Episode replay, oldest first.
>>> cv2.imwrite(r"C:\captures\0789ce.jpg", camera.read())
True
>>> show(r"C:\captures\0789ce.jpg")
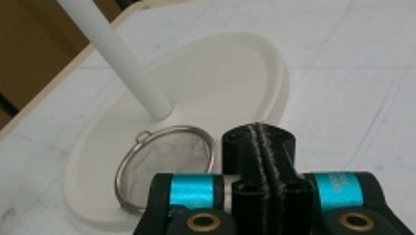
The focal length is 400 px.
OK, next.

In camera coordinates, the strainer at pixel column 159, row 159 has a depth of 0.271 meters.
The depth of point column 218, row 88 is 0.314 meters.
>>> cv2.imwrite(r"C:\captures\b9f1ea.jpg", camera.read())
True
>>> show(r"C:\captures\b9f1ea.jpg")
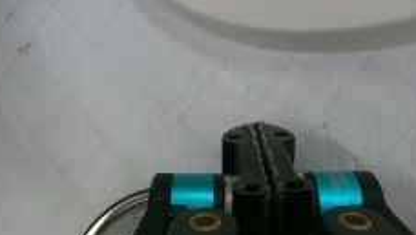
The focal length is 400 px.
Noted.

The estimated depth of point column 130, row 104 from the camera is 0.148 meters.
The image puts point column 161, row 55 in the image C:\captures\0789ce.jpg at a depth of 0.453 meters.
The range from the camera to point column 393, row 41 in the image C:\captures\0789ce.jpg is 0.263 meters.
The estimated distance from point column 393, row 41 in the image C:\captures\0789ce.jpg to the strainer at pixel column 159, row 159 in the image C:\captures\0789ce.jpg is 0.175 meters.
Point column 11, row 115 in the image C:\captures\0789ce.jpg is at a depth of 1.937 meters.
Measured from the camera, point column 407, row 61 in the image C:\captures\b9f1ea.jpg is 0.104 meters away.
